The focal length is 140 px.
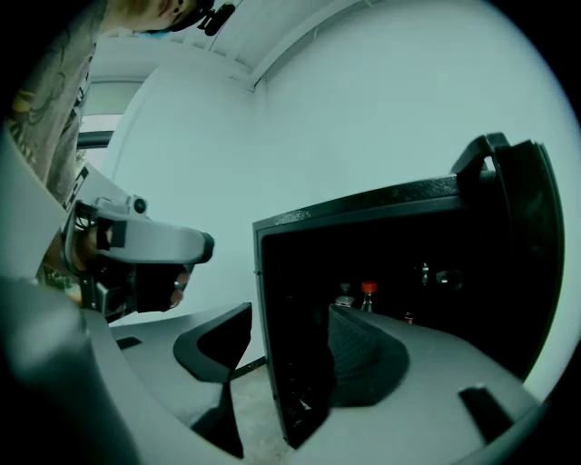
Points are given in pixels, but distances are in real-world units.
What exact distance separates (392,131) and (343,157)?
0.735 ft

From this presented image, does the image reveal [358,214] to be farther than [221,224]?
No

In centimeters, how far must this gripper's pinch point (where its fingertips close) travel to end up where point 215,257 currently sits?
69.4

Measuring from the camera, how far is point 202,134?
2.270ft

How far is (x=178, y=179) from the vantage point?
1.959ft

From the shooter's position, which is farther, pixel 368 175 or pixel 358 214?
pixel 368 175

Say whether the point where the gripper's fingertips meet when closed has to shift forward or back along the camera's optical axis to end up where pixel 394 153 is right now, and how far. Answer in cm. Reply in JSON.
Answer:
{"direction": "forward", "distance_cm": 27.4}

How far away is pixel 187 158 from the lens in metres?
0.632

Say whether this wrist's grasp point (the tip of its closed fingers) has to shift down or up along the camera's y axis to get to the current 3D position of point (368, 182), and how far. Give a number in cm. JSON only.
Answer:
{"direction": "up", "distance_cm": 24.4}

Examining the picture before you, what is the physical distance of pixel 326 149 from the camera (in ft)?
1.908

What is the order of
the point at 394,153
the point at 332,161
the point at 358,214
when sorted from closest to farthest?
the point at 358,214 < the point at 394,153 < the point at 332,161

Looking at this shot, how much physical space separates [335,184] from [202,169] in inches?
29.16

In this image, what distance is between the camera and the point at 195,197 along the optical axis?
648mm

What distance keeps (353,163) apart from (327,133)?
0.230 m

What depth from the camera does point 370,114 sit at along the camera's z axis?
0.418 meters

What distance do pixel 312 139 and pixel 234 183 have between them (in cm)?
53.0

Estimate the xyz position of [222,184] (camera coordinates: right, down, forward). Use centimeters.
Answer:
(-41.2, -28.9, 75.2)

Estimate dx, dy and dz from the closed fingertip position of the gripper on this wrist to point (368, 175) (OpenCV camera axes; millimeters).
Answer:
(298, -269, 352)

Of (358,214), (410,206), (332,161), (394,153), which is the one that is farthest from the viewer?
(332,161)

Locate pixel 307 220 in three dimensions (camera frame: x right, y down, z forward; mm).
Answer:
(23, -18, 193)

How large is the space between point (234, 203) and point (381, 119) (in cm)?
84.9

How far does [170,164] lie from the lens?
573 millimetres

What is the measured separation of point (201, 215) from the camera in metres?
0.658

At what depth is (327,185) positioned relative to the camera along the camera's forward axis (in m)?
0.585

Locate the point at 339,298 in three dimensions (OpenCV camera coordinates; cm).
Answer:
(15.6, 21.1, 40.1)

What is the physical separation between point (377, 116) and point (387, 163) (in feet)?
0.729
